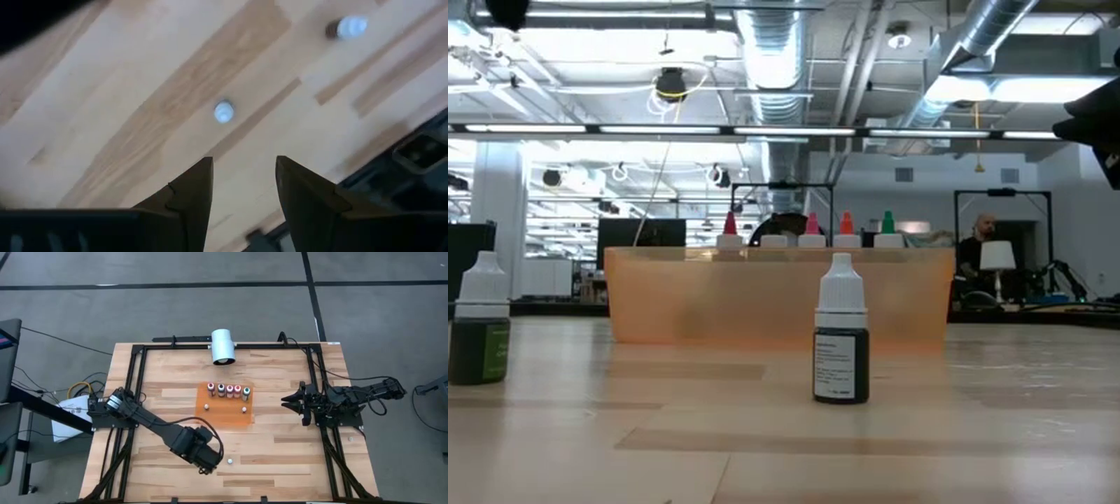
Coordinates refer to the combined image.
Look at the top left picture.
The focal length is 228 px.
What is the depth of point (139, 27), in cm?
22.7
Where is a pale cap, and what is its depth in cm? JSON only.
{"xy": [223, 110], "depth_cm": 23.8}
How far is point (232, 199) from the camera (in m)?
0.297
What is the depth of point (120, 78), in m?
0.244
